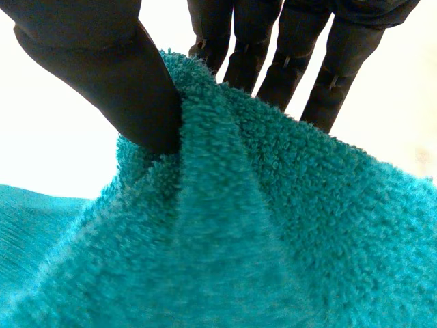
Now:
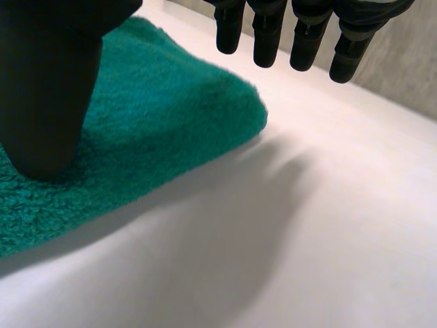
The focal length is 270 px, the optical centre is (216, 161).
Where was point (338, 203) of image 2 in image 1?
out of view
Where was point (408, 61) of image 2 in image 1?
out of view
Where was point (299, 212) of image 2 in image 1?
out of view
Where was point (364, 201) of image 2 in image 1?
out of view
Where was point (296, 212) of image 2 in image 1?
out of view
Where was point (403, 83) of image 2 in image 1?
out of view
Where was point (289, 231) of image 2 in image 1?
out of view
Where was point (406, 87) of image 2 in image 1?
out of view
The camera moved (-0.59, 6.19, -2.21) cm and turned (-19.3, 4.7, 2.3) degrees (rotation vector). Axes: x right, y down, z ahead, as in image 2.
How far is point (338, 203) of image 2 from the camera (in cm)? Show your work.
In image 1: out of view, so can't triangulate
Depth by eye ≈ 19.1 cm
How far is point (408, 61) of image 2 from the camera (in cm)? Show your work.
In image 1: out of view, so can't triangulate
Depth by eye ≈ 47.1 cm
